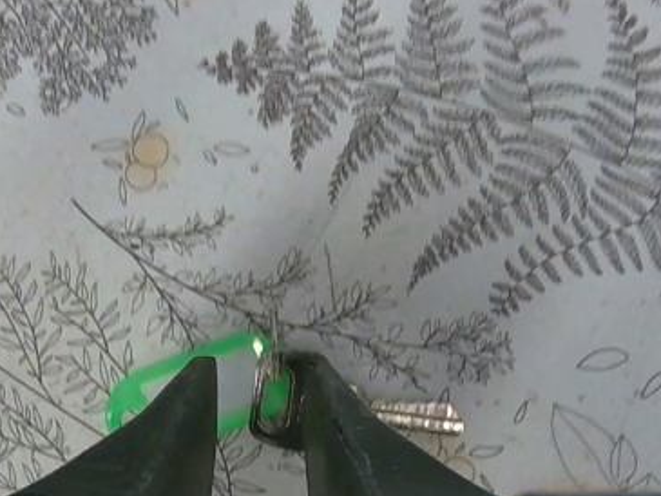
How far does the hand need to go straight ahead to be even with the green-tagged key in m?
0.022 meters.
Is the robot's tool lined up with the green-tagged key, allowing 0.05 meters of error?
Yes.
